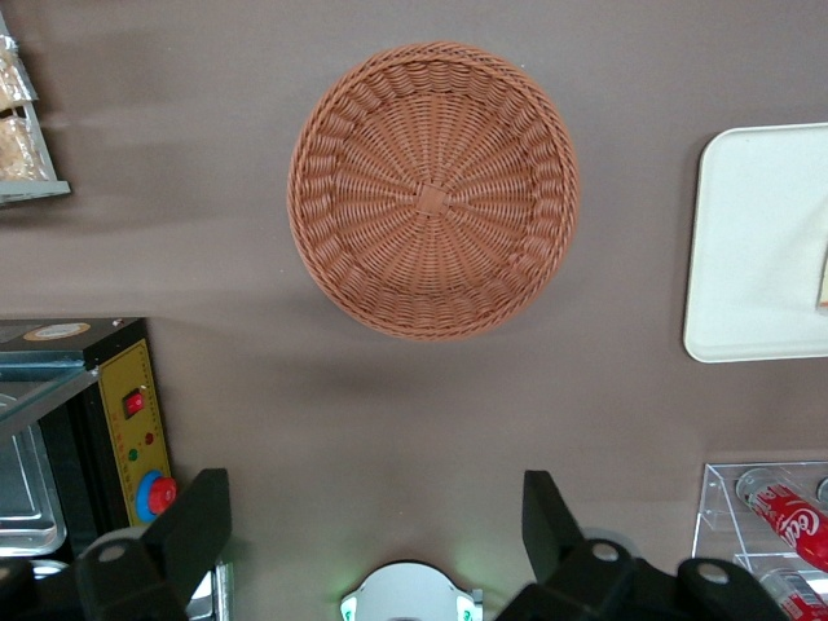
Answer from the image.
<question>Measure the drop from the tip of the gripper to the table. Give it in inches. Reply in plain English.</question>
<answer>The drop is 17.0 inches.</answer>
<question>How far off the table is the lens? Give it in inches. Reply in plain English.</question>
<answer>The camera is at 22.6 inches.</answer>
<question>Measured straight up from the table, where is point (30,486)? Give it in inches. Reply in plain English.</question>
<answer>It's 4.9 inches up.</answer>
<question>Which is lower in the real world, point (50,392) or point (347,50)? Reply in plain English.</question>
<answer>Point (347,50) is lower.</answer>
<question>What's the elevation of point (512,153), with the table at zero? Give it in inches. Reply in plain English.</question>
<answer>Its height is 0.6 inches.</answer>
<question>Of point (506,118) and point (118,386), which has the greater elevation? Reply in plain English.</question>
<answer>It's point (118,386).</answer>
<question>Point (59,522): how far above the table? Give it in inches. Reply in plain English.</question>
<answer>It's 5.2 inches up.</answer>
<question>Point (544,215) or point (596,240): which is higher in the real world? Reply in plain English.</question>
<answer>Point (544,215) is higher.</answer>
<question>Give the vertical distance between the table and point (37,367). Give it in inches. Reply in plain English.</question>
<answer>It's 4.9 inches up.</answer>
